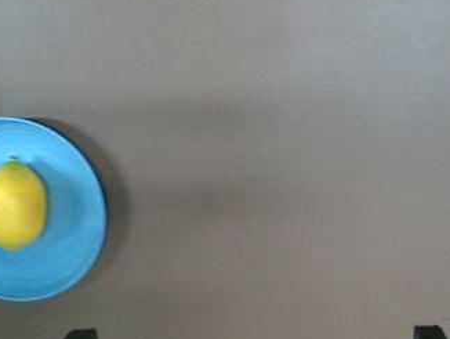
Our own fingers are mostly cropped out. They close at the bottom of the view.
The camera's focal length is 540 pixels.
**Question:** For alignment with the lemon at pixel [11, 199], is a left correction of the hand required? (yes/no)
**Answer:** Yes.

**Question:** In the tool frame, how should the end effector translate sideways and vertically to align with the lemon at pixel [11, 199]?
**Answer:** 25.8 cm left and 3.9 cm down.

